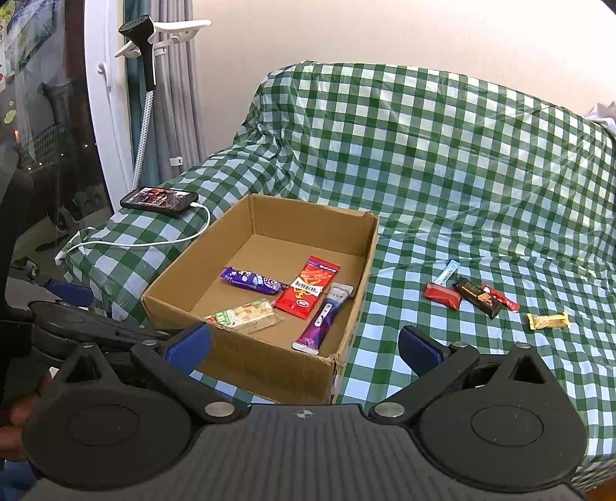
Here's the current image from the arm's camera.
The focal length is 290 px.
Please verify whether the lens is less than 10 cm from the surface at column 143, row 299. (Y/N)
N
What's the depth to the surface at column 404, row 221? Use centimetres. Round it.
74 cm
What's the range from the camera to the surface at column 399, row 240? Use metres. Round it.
0.70 m
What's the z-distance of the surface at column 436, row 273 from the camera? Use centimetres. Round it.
60 cm
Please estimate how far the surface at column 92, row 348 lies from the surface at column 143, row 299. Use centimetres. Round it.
32 cm
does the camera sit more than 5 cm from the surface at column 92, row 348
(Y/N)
Y
